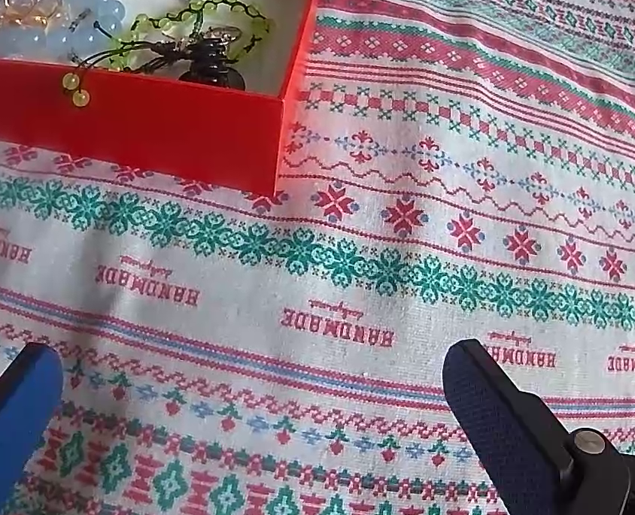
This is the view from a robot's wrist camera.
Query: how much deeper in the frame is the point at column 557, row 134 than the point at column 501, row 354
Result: 49 mm
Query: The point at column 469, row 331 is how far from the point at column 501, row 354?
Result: 17 mm
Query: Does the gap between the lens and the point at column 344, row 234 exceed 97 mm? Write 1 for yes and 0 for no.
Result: 1
